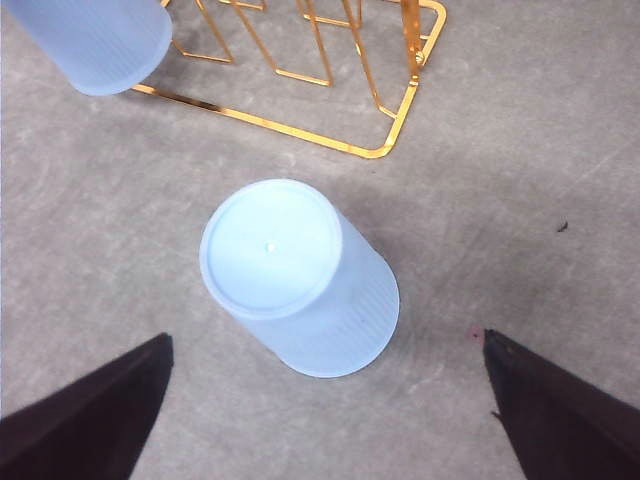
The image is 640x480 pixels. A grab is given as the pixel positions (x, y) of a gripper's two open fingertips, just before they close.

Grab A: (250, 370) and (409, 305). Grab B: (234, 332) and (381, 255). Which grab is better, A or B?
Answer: B

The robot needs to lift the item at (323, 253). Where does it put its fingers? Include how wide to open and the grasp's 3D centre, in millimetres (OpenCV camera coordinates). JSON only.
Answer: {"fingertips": [[239, 349], [369, 217]], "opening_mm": 79, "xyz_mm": [-10, 19, 194]}

